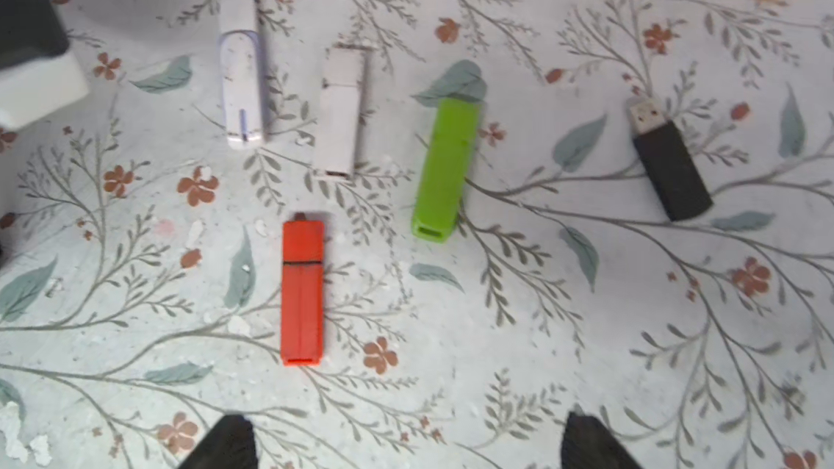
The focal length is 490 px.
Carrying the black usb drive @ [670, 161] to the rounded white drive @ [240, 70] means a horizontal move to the left in the frame.
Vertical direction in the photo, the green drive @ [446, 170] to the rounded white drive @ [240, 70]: up.
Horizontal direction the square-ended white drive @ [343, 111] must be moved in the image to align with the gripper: right.
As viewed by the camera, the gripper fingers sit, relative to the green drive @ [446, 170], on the left.
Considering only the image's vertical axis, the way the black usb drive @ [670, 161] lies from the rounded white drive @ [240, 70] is down.
